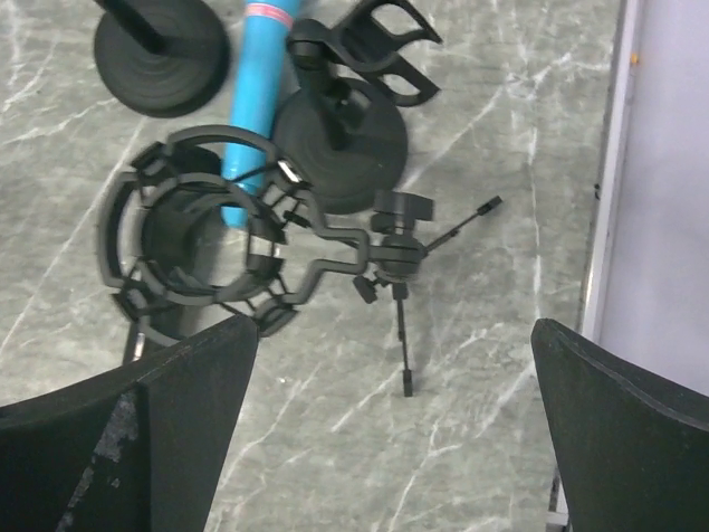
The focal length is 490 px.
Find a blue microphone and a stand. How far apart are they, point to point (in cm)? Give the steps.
Blue microphone: at (256, 116), depth: about 38.4 cm
Stand: at (161, 38), depth: about 38.8 cm
Offset across the image: about 10.3 cm
Depth offset = 38.8 - 38.4 = 0.4 cm
Straight-line distance = sqrt(offset across the image^2 + depth offset^2) = sqrt(10.3^2 + 0.4^2) = 10.3 cm
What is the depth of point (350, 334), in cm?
40.9
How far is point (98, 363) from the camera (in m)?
0.402
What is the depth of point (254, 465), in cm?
40.2
